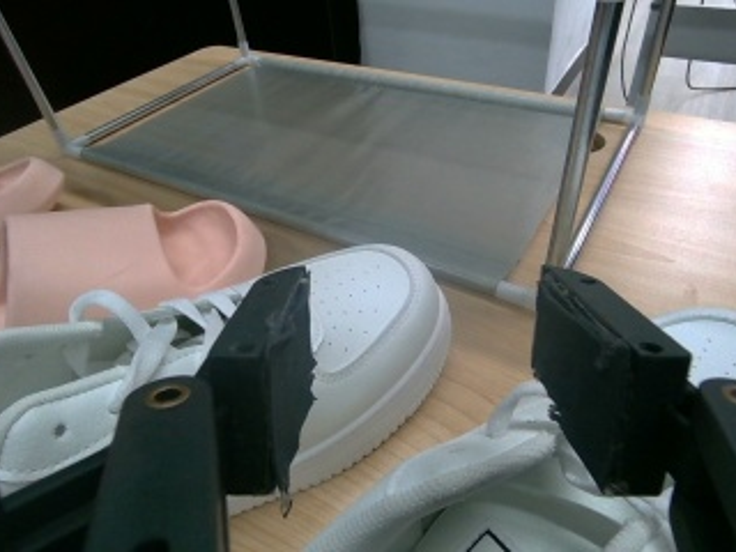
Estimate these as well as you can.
(1) Distance of the point at 136,100 from the lens? Answer in a sentence.
Solution: In camera coordinates, the point at 136,100 has a depth of 58.6 centimeters.
(2) What depth does the camera see the point at 219,284 at? Answer in a sentence.
Solution: The point at 219,284 sits 28.3 centimeters from the camera.
(3) Of the point at 251,146 and the point at 617,359, which sits deeper in the scene? Answer in a sentence.
Solution: Comparing the point at 617,359 and the point at 251,146, the more distant object is the point at 251,146.
